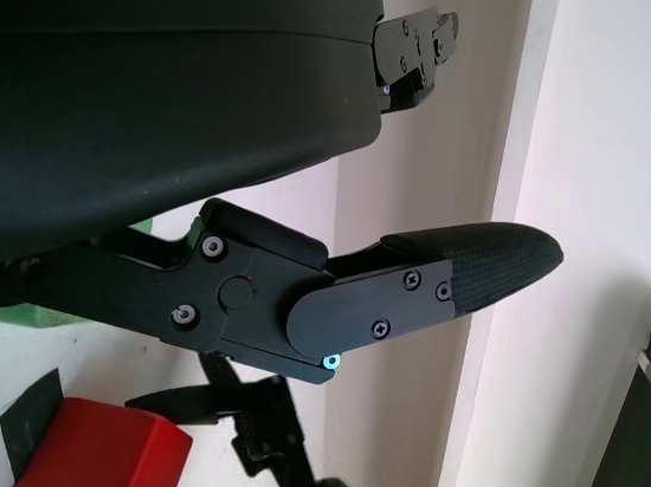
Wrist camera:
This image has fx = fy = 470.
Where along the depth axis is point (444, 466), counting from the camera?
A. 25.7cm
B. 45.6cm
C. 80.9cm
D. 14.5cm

B

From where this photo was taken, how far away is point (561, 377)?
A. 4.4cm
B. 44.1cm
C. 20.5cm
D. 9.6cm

B

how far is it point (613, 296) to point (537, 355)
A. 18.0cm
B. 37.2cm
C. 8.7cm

C

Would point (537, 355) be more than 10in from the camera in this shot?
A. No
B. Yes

B

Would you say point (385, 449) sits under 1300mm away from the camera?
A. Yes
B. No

A

